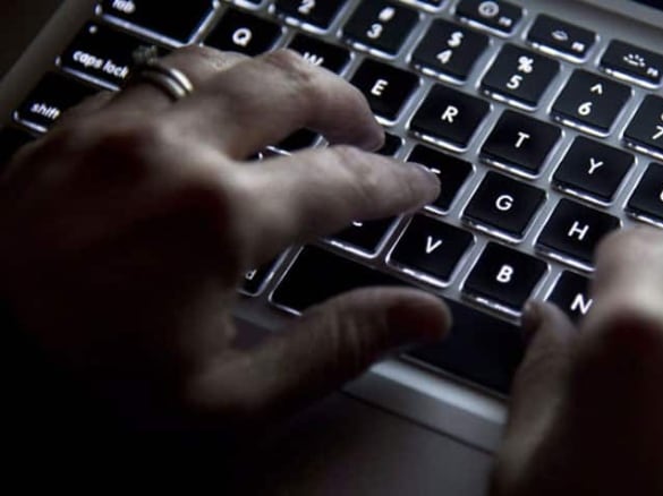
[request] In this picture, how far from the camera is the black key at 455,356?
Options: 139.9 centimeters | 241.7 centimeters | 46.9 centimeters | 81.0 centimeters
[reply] 46.9 centimeters
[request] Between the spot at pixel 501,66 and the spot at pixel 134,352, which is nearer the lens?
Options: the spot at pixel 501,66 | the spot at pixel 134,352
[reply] the spot at pixel 134,352
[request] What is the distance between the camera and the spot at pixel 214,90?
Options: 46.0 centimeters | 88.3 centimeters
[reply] 46.0 centimeters
